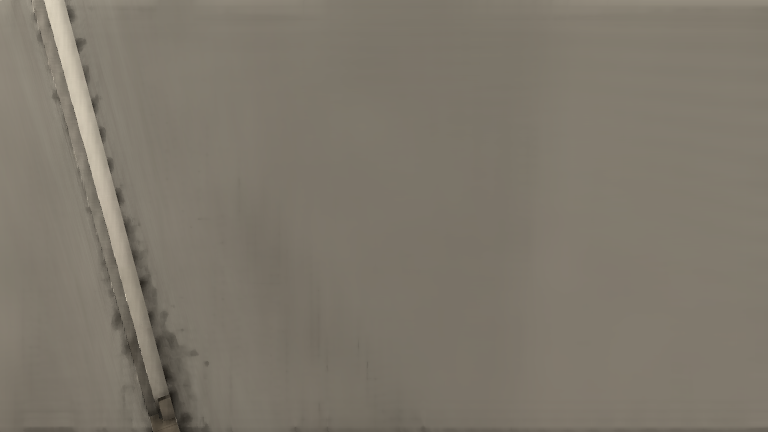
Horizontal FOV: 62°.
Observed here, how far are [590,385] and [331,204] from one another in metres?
0.089

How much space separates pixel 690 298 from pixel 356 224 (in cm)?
9.0

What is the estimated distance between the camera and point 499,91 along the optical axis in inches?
3.37

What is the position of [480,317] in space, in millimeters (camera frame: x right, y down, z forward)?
(16, 17, 106)

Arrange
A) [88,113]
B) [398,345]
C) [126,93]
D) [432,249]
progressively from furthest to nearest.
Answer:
[88,113] > [126,93] > [398,345] > [432,249]

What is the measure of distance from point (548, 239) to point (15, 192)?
0.245 meters

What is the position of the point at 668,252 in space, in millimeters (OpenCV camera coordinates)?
(29, 4, 66)

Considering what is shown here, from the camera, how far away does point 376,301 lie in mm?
148

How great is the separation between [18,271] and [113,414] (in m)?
0.303

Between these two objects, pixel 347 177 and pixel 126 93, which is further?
pixel 126 93

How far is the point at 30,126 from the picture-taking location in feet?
1.449

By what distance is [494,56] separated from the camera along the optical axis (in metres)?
0.085

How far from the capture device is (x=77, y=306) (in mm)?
417

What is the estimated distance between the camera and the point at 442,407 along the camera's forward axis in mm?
129

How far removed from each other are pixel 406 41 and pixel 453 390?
6.5 centimetres

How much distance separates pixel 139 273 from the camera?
1.794 m

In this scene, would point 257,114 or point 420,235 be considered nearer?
point 420,235

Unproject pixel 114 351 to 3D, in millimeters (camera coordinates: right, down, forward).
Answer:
(-339, 170, 810)

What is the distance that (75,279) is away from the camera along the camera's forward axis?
46.8cm

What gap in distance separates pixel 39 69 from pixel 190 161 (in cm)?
70.1

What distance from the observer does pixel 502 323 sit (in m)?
0.100

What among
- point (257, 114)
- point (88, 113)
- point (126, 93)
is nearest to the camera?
point (257, 114)

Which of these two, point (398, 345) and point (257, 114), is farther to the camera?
point (257, 114)
